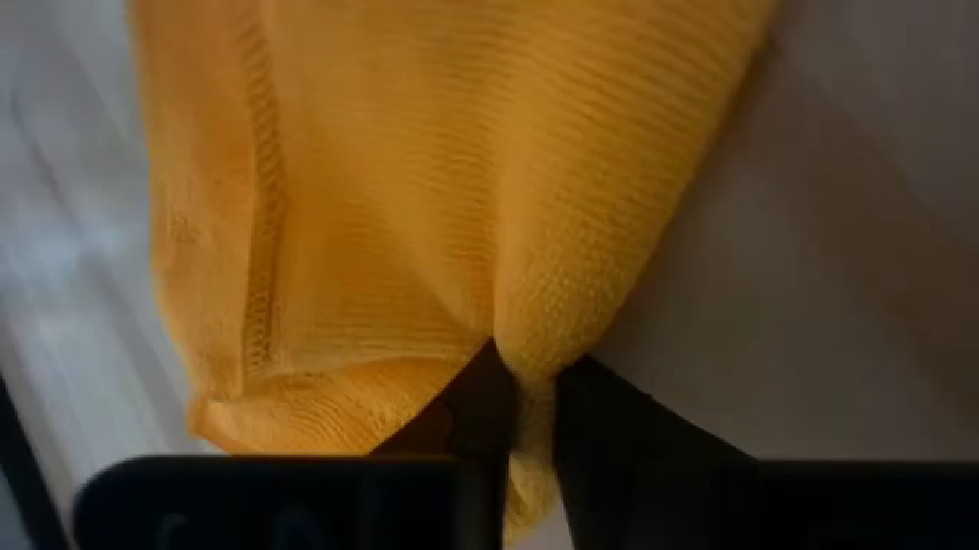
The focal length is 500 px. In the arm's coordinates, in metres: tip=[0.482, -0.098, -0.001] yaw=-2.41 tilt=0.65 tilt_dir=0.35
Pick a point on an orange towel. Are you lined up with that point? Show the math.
Orange towel: pixel (534, 330)
Spot straight below the gripper: (539, 365)
Gap right in the image ~ 0.006 m
Gap up in the image ~ 0.011 m
Image right, in the arm's axes = (cos(yaw), sin(yaw)) = (cos(-2.41), sin(-2.41)) = (-0.744, -0.668)
Image up, in the arm's axes = (-sin(yaw), cos(yaw)) = (0.668, -0.744)
Move = gap right * image right + gap up * image up = 0.006 * (-0.744, -0.668) + 0.011 * (0.668, -0.744) = (0.003, -0.012) m
New position = tip + move = (0.482, -0.098) + (0.003, -0.012) = (0.485, -0.110) m
Length of the move = sqrt(0.003**2 + (-0.012)**2) = 0.012 m
Lined up (within 0.02 m)? 0.012 < 0.02, so yes
